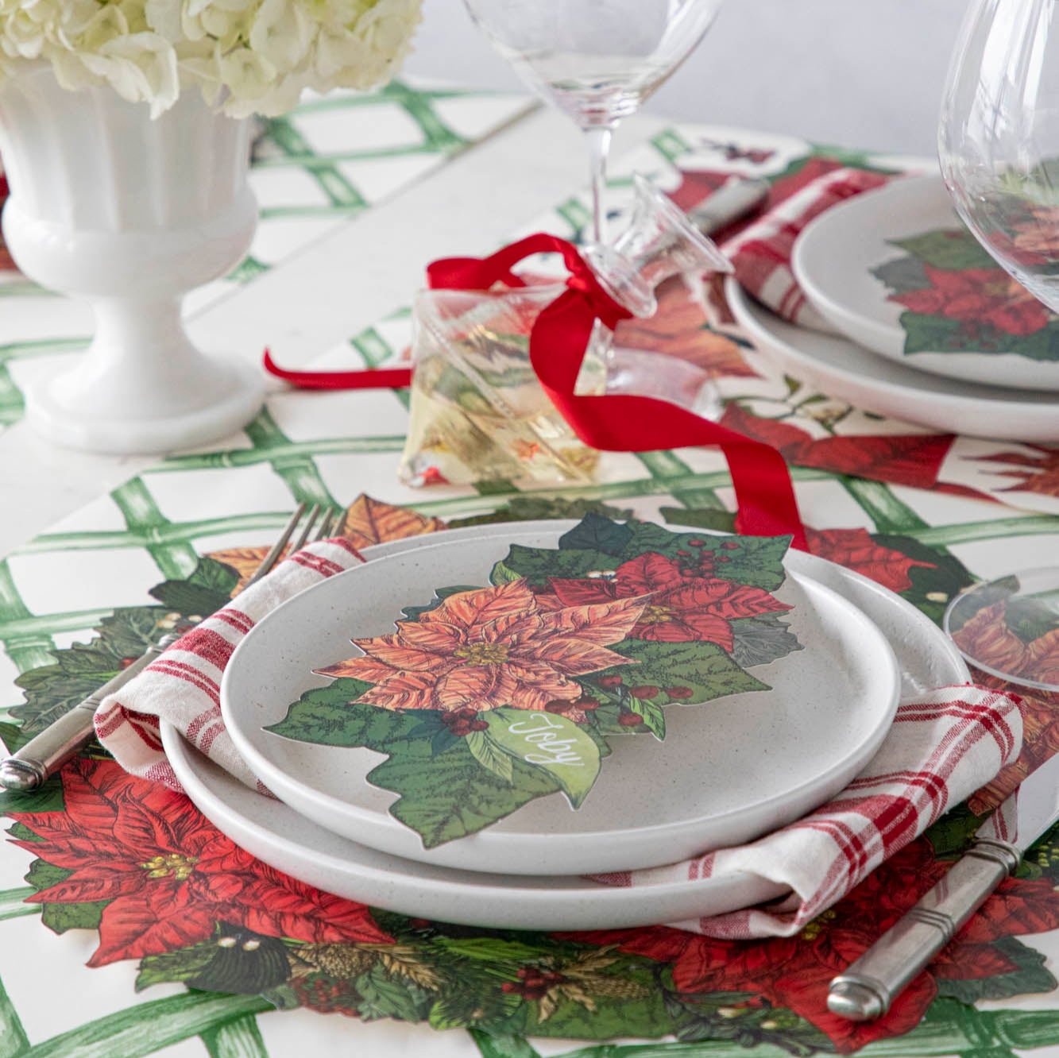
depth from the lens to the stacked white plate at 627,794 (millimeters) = 691
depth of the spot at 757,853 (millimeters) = 653
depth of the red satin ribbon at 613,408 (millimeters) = 929
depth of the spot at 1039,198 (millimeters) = 776
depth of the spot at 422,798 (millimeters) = 651
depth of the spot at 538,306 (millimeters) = 967
